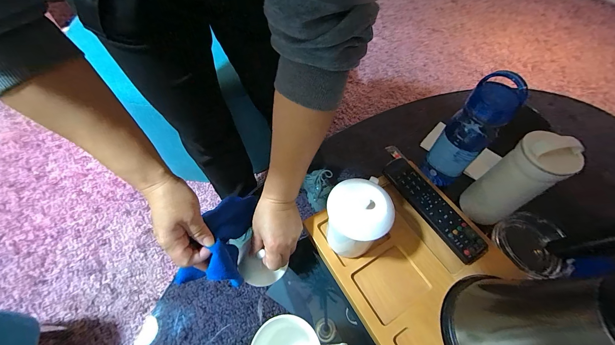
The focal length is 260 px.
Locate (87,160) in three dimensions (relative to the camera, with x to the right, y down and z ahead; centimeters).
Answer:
(-85.6, -4.6, 101.5)

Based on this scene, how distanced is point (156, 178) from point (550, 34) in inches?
89.62

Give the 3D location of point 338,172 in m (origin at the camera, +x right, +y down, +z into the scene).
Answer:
(0.124, -0.001, 1.030)

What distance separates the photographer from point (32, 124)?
3.592ft

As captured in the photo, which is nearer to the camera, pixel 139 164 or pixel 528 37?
pixel 139 164

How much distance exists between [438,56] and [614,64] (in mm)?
1076

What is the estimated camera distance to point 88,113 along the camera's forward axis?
25.7 centimetres

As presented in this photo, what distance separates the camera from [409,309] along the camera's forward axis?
365 millimetres

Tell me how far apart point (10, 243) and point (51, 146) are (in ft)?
1.324

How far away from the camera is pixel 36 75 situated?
0.758ft

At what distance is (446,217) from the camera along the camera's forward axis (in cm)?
40.9

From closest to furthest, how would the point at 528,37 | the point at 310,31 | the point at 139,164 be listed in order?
1. the point at 310,31
2. the point at 139,164
3. the point at 528,37

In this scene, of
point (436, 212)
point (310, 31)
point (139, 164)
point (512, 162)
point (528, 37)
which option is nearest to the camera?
point (310, 31)

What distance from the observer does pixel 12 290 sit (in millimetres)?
771

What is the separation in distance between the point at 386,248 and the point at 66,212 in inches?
42.02

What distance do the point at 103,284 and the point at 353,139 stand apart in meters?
1.011

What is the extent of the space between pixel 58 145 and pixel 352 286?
1.296m

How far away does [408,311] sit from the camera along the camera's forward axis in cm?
36.3

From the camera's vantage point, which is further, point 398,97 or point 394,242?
point 398,97

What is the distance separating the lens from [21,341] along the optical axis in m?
0.540

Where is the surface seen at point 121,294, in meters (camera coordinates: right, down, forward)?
(-0.548, 0.360, 0.768)

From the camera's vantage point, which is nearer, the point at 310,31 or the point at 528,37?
the point at 310,31

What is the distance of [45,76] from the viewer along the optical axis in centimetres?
23.5
